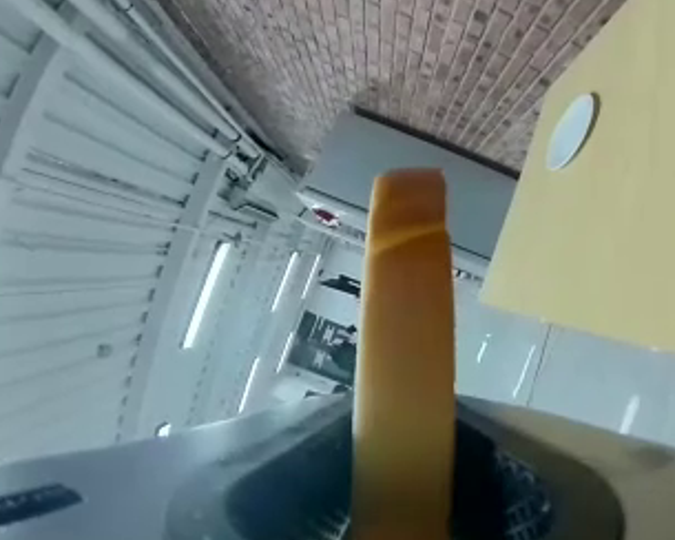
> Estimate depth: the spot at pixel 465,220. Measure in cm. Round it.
~173 cm
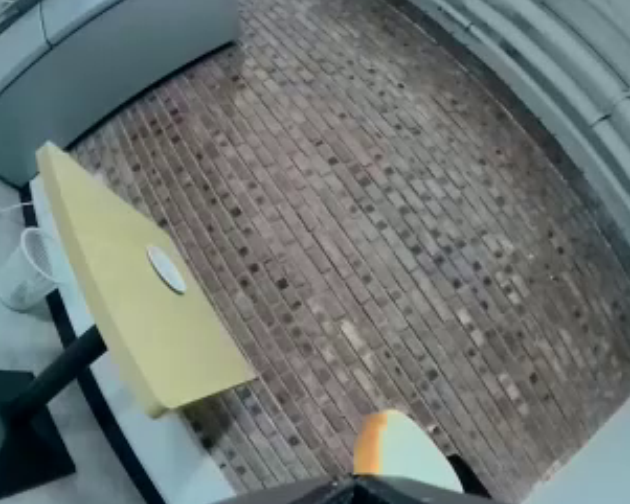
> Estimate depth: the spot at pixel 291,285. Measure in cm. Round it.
~127 cm
